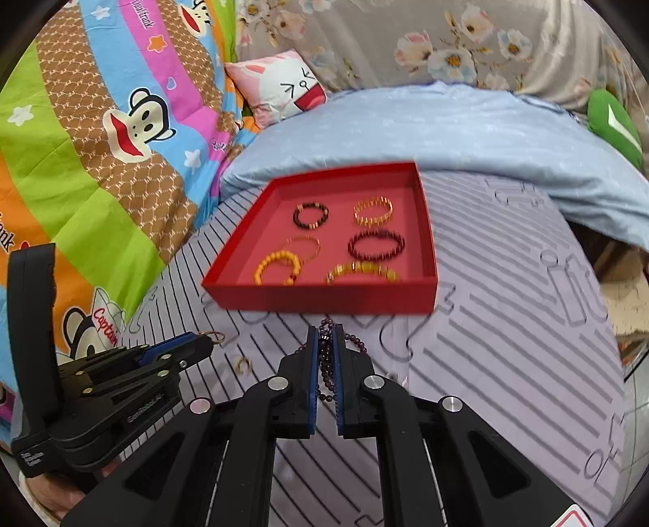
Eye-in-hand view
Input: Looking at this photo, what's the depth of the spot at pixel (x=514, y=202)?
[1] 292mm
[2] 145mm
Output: 1
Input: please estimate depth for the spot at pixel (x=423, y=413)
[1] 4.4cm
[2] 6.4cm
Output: 2
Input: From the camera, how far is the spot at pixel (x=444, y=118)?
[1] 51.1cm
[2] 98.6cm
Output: 1
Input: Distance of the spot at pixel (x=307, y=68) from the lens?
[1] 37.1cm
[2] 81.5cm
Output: 2
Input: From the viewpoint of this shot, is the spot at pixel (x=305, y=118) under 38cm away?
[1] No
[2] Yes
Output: 1
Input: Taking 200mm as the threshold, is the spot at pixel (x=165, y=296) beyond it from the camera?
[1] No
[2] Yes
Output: 2
